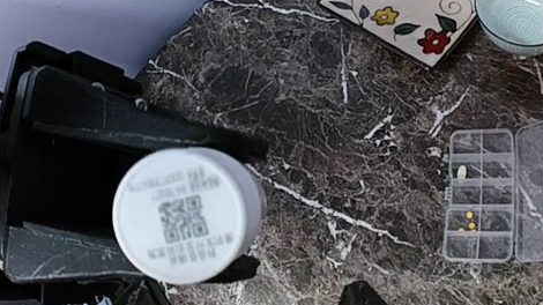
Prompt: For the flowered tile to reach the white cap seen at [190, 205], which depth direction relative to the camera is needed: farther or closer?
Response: closer

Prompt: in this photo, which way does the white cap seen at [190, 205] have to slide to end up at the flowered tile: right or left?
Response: right

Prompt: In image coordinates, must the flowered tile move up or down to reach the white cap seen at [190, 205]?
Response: down

